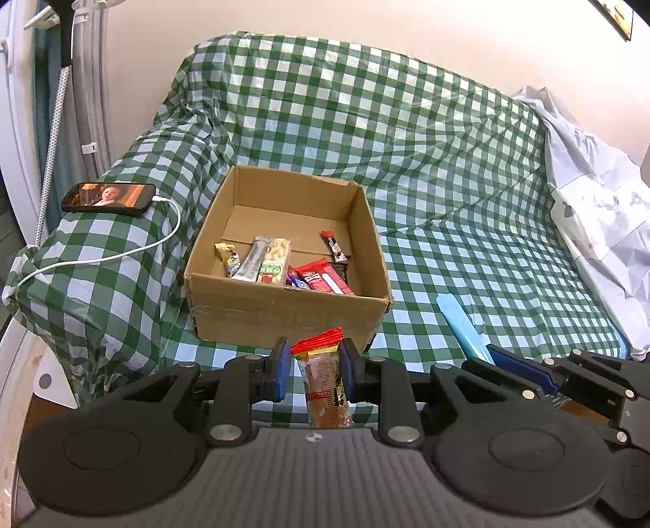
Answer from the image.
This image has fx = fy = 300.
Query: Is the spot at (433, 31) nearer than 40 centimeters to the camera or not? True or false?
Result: false
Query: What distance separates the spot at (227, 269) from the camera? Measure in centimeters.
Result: 48.6 centimeters
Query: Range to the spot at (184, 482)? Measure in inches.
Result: 1.6 inches
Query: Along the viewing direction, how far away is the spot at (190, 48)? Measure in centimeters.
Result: 69.6 centimeters
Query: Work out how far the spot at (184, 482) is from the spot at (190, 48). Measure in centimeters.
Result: 105.5 centimeters
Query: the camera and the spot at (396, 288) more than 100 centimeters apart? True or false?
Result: false
